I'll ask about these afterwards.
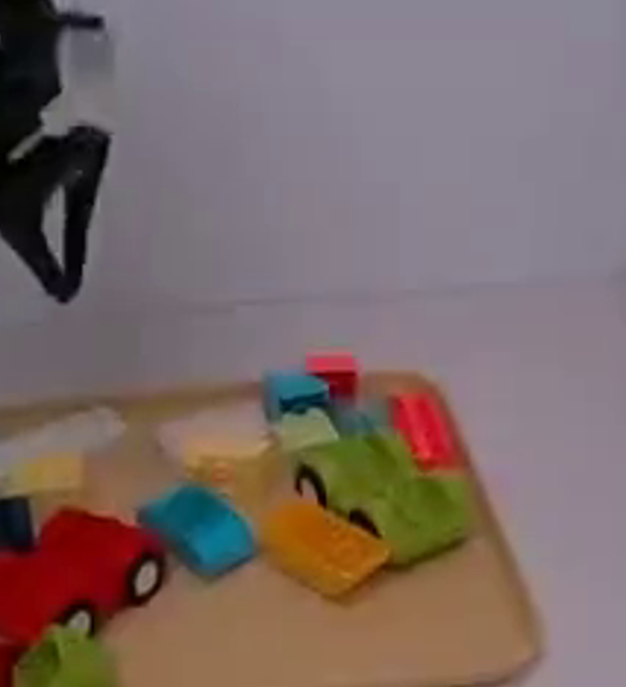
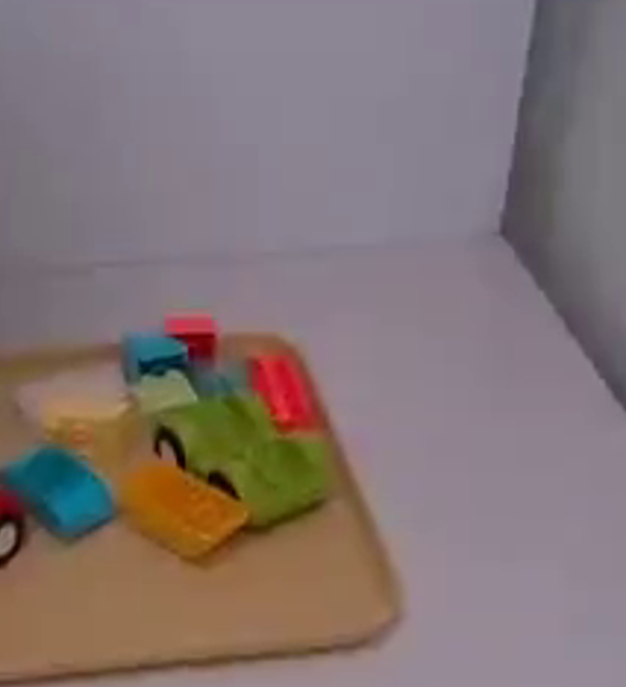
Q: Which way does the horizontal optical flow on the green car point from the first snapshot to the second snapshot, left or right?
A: Left.
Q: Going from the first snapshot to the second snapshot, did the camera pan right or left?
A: Right.
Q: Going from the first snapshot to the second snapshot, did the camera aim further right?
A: Yes.
